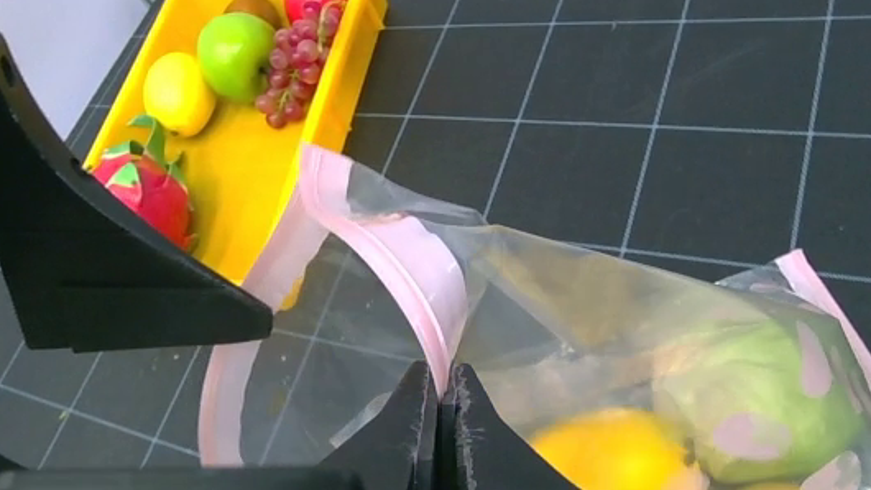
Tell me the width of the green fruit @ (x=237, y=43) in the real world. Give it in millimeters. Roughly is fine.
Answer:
66
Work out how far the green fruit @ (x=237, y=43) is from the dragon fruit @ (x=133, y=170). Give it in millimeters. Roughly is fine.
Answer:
158
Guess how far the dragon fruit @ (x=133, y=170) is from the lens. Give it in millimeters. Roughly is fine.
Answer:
511
